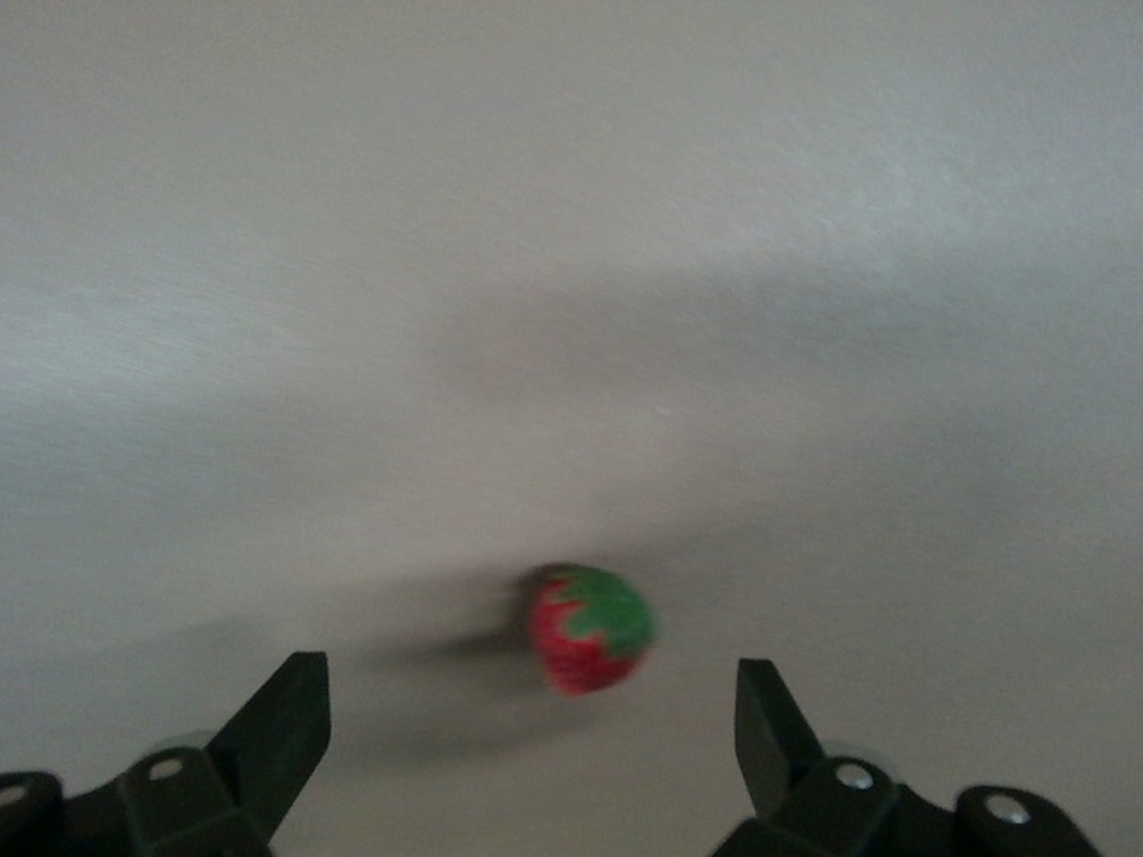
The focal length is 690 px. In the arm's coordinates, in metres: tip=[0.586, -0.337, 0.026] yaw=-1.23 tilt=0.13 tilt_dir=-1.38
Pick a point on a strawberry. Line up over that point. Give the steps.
Strawberry: at (590, 629)
Where the gripper would land: (526, 646)
Offset right in the picture ≈ 0.014 m
Offset up in the picture ≈ 0.013 m
Picture right, in the arm's axes = (cos(yaw), sin(yaw)) = (cos(-1.23), sin(-1.23)) = (0.334, -0.942)
Picture up, in the arm's axes = (-sin(yaw), cos(yaw)) = (0.942, 0.334)
Move = offset right × picture right + offset up × picture up = 0.014 × (0.334, -0.942) + 0.013 × (0.942, 0.334) = (0.017, -0.009) m
Goal = tip + move = (0.586, -0.337) + (0.017, -0.009) = (0.603, -0.346) m
Length of the move = √(0.017² + (-0.009)²) = 0.019 m
Lined up already (within 0.02 m)? 0.019 < 0.02, so yes
